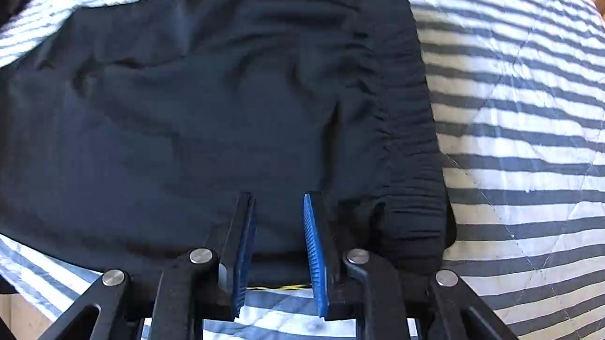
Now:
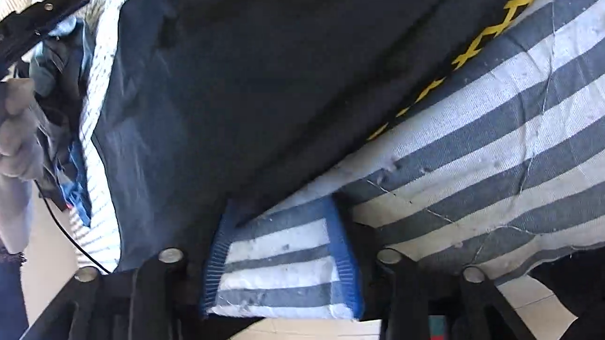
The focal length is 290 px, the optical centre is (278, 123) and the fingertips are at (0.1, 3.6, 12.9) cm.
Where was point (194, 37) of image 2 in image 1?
[90, 111]
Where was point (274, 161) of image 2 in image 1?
[77, 239]
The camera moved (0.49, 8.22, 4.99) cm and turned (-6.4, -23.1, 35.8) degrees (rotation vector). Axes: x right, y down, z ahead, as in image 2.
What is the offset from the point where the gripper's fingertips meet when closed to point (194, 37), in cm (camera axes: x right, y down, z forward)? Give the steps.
Same point in image 1: (90, 111)
Lens distortion: too large to triangulate
Depth ~ 17.9 cm
Right of the camera ~ -5.5 cm
Down from the camera ~ -5.6 cm
From the fingertips = (right, down, depth) - fingertips = (-5.5, -5.6, 17.9) - (0.1, 3.6, 12.9) = (-5.6, -9.2, 5.0) cm
Would the fingertips close on that exact spot? no
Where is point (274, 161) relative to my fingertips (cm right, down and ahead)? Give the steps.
Same point in image 1: (77, 239)
Lens distortion: too large to triangulate
Depth ~ 13.8 cm
Right of the camera = (x - centre x) * depth / focal length = (274 - 278) * 13.8 / 290 = -0.2 cm
Down from the camera = (y - centre y) * depth / focal length = (161 - 123) * 13.8 / 290 = 1.8 cm
From the fingertips = (right, down, depth) - fingertips = (-0.2, 1.8, 13.8) - (0.1, 3.6, 12.9) = (-0.3, -1.8, 0.9) cm
Would the fingertips close on that exact spot? maybe
